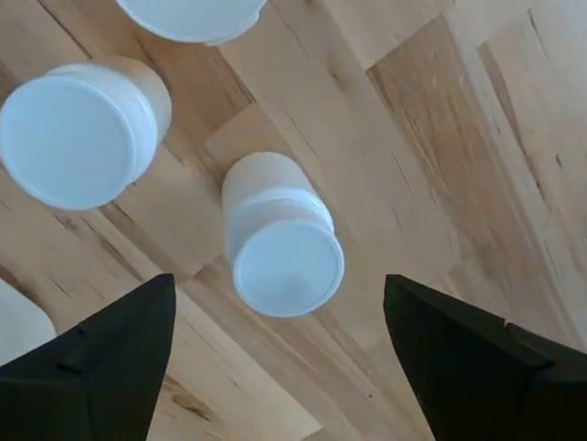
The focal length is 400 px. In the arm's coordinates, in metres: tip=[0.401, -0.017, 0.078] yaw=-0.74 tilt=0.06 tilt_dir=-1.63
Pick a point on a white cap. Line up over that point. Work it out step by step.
White cap: pixel (207, 22)
Where the gripper would land: (277, 254)
Offset right in the picture ≈ -0.020 m
Offset up in the picture ≈ 0.067 m
Picture right, in the arm's axes = (cos(yaw), sin(yaw)) = (cos(-0.74), sin(-0.74)) = (0.738, -0.674)
Picture up, in the arm's axes = (-sin(yaw), cos(yaw)) = (0.674, 0.738)
Move = offset right × picture right + offset up × picture up = -0.020 × (0.738, -0.674) + 0.067 × (0.674, 0.738) = (0.030, 0.063) m
New position = tip + move = (0.401, -0.017) + (0.030, 0.063) = (0.431, 0.046) m
Distance to move = √(0.030² + 0.063²) = 0.070 m
Lined up before moving (within 0.02 m)? 0.070 ≥ 0.02, so no
